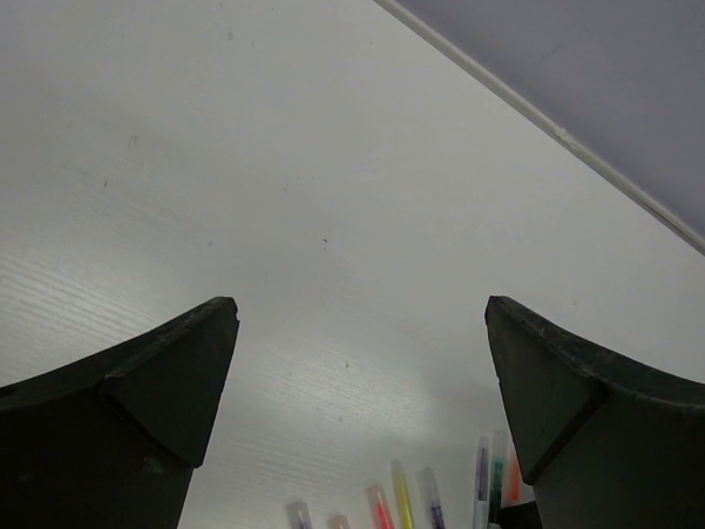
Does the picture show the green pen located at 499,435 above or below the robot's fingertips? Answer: The green pen located at 499,435 appears below the robot's fingertips in the picture.
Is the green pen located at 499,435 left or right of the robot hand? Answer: My answer: right.
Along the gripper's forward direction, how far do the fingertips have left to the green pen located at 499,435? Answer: 6.1 centimeters more.
